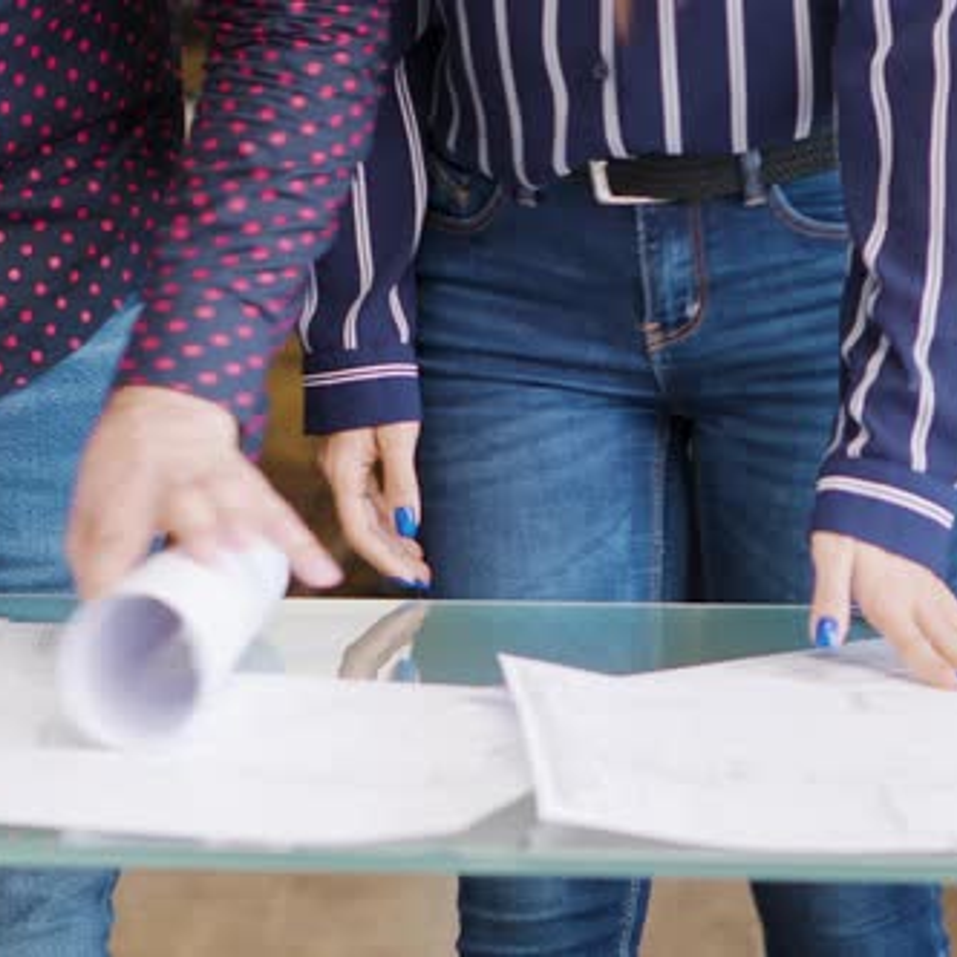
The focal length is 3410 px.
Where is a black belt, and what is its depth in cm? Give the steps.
Position in the image: (707, 174)
Edges: (569, 177), (834, 157)
Size in the image = √((834 − 569)² + (177 − 157)²) = 266 px
Real size ≈ 20.0 cm
Distance from the camera = focal length × real size ÷ size in the image = 3410 × 20.0 ÷ 266 = 256.4 cm
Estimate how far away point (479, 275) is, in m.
2.684
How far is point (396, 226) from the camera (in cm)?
267.2
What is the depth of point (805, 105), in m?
2.515
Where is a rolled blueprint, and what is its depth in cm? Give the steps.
Position in the image: (165, 644)
Edges: (70, 719), (278, 552)
Size in the image = √((278 − 70)² + (719 − 552)²) = 267 px
Real size ≈ 16.0 cm
Distance from the camera = focal length × real size ÷ size in the image = 3410 × 16.0 ÷ 267 = 204.3 cm
